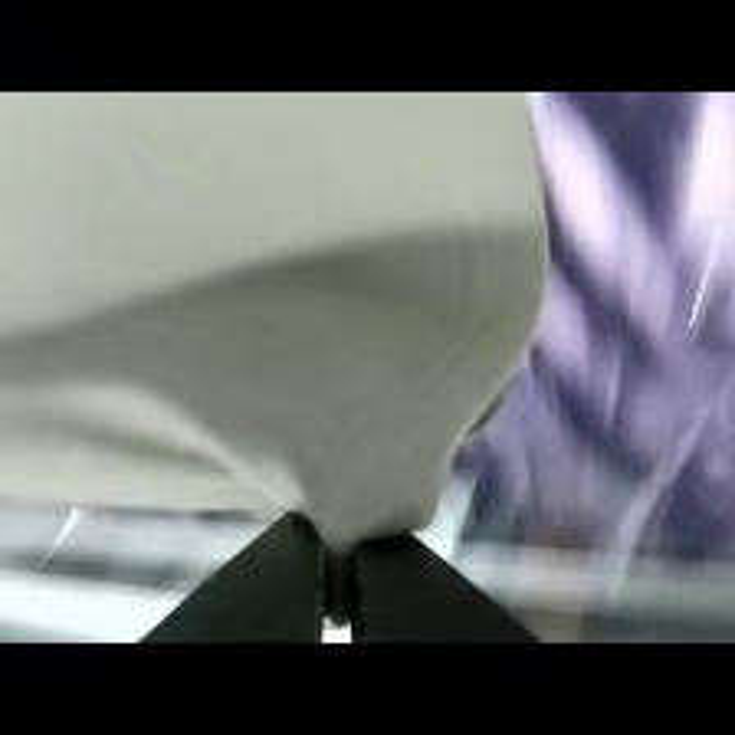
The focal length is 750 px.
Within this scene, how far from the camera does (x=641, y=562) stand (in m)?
0.260

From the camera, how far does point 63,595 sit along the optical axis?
44.7 cm

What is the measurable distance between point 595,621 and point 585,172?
0.579 feet

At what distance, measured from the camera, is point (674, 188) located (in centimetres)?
17.5

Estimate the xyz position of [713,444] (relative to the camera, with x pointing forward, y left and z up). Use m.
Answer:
(0.221, -0.115, -0.011)

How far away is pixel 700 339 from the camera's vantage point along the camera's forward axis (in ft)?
0.657

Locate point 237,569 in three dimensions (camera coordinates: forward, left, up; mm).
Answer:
(120, 13, -26)

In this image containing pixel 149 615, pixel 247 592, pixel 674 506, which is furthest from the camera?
pixel 149 615

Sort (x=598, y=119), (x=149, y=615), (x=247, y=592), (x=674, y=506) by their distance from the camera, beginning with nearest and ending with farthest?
(x=247, y=592) → (x=598, y=119) → (x=674, y=506) → (x=149, y=615)

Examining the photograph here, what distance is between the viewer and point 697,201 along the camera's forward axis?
0.175 meters

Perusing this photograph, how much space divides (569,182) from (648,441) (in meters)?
0.089

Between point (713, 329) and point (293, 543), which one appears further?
point (713, 329)

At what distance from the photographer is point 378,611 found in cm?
11.2

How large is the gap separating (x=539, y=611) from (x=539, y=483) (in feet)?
0.217

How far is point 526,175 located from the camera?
189 millimetres

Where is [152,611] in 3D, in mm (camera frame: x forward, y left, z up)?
(417, 93, -113)

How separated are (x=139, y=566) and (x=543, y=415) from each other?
240mm

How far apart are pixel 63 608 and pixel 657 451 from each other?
36.1 centimetres

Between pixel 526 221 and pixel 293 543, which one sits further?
pixel 526 221

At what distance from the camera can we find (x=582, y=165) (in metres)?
0.179

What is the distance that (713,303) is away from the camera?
192 millimetres

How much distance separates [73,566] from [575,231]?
33.3cm

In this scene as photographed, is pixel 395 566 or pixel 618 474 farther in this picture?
pixel 618 474
